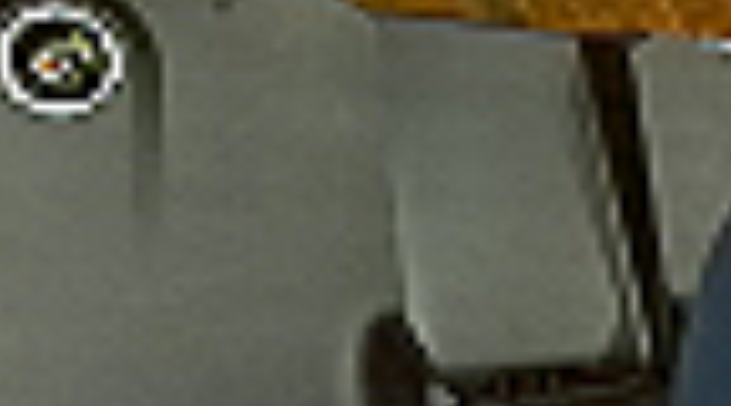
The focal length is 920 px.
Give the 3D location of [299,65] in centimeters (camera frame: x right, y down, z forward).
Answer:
(-3.5, -7.7, 53.0)

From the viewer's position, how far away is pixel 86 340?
475 millimetres

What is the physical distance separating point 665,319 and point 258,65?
1.056 feet

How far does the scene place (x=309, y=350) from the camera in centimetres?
49.0

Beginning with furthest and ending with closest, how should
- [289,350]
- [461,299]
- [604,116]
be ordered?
[604,116] → [461,299] → [289,350]

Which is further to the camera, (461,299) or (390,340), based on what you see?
(461,299)

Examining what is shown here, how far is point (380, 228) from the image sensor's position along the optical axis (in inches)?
20.56

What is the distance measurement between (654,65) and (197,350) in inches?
14.83

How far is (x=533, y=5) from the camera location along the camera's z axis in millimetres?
962

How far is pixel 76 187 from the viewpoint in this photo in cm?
48.4

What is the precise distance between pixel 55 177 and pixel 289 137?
0.12 metres

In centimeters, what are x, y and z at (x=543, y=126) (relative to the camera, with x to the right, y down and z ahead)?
(12.4, -5.3, 63.3)

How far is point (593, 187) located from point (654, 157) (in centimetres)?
4.9

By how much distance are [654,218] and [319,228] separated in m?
0.25

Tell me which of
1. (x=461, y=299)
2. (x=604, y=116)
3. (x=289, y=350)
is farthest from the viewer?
(x=604, y=116)

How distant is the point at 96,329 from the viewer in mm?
476

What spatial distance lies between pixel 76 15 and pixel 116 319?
0.497 feet

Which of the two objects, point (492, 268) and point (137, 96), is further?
point (492, 268)

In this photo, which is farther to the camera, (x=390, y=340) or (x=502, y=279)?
(x=502, y=279)

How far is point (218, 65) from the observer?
1.680 ft

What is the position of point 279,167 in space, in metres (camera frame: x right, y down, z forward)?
(-0.045, -0.020, 0.515)

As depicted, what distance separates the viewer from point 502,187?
60.4 centimetres

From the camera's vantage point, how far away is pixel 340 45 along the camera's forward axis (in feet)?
1.79
